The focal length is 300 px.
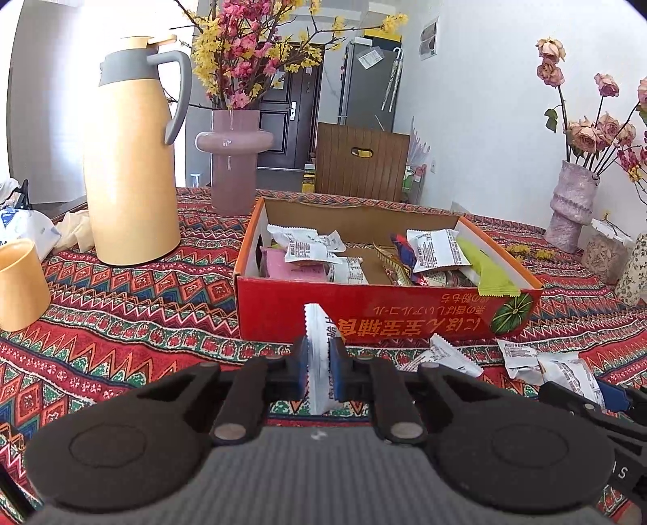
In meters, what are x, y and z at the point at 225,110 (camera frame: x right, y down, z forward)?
(-0.167, -0.281, 0.463)

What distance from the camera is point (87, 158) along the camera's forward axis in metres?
0.285

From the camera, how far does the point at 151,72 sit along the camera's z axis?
0.280 meters

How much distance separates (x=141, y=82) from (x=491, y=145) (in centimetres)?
145.3

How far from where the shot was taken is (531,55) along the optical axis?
0.774 metres

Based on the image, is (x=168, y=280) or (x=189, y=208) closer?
(x=168, y=280)

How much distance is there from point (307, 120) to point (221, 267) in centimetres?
461.7

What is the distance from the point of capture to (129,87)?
10.45 inches

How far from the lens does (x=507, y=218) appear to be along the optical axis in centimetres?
110.7

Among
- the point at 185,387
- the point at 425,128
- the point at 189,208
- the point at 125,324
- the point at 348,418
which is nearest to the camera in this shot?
the point at 185,387

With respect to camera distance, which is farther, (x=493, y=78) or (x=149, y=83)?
(x=493, y=78)

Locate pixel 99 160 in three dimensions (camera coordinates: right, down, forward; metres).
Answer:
(-0.276, -0.137, 0.286)

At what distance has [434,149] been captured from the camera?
186.0 centimetres

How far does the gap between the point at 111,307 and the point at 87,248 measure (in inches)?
7.47

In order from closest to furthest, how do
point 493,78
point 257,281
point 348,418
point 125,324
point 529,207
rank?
point 348,418
point 257,281
point 125,324
point 529,207
point 493,78

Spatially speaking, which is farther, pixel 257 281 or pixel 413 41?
pixel 413 41

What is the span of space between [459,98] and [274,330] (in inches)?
72.38

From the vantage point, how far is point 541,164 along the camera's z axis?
34.18 inches

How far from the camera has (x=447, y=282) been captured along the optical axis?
29.5cm

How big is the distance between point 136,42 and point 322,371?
1.369 ft

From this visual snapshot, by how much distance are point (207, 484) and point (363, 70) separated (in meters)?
3.281

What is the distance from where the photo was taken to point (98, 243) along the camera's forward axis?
343 millimetres

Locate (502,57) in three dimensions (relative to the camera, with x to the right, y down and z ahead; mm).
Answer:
(875, -1014, 974)
